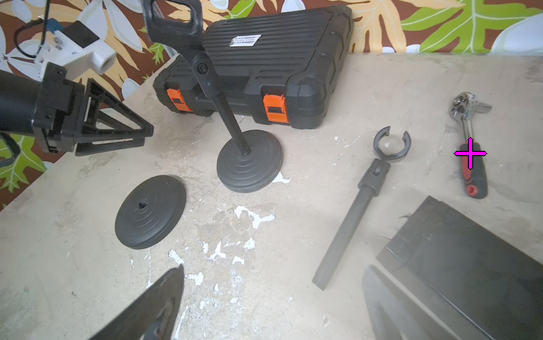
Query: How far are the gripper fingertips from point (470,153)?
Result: Approximately 0.278 m.
